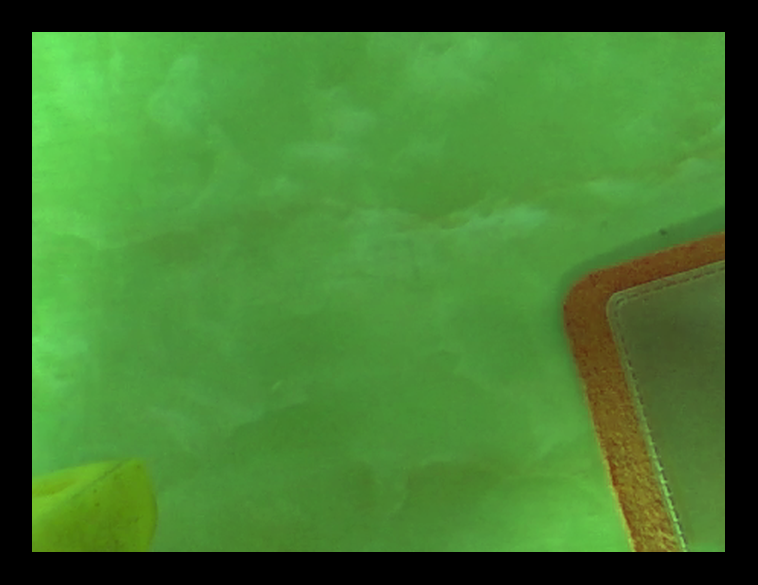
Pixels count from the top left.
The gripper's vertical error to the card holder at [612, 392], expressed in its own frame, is 0.004 metres up.
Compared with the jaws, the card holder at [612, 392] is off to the right.
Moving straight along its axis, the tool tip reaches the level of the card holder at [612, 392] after 0.010 metres.
